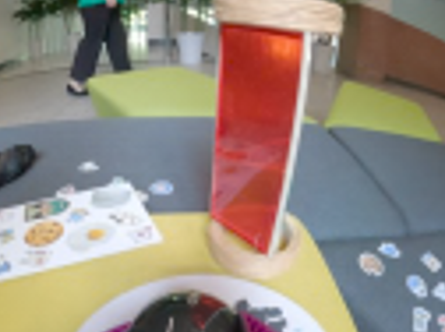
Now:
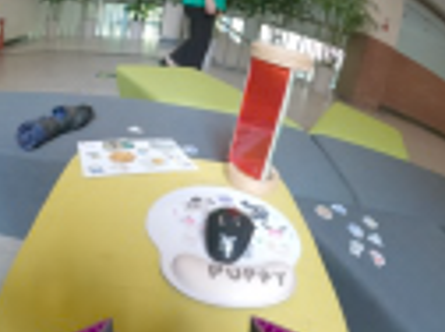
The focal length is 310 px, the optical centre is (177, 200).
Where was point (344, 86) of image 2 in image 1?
[345, 62]
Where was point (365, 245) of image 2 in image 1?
[431, 308]
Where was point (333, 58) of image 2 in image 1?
[329, 34]
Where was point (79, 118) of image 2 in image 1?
[13, 166]
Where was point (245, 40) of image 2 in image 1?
hidden
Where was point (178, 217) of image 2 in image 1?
out of view
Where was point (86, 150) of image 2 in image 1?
out of view
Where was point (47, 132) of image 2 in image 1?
out of view
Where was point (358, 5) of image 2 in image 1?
out of view
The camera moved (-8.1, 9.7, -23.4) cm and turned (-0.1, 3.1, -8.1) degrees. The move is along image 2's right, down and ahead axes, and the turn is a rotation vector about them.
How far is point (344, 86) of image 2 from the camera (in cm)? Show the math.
Same point in image 1: (345, 62)
Lens distortion: too large to triangulate
Depth by eye: about 426.9 cm
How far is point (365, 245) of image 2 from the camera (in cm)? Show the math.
Same point in image 1: (431, 308)
Lens distortion: too large to triangulate
Depth by eye: about 52.4 cm
